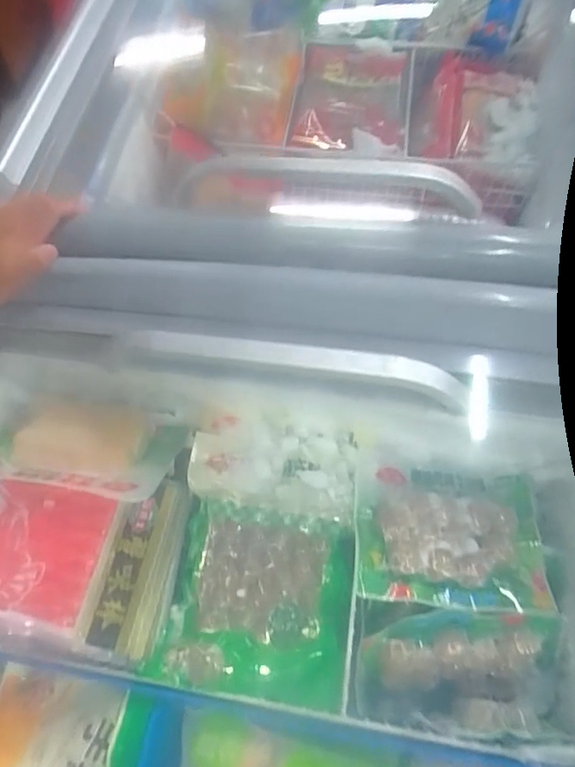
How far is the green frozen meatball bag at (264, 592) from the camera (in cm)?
53.0
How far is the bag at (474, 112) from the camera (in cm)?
87.9
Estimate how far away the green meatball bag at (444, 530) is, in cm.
53.0
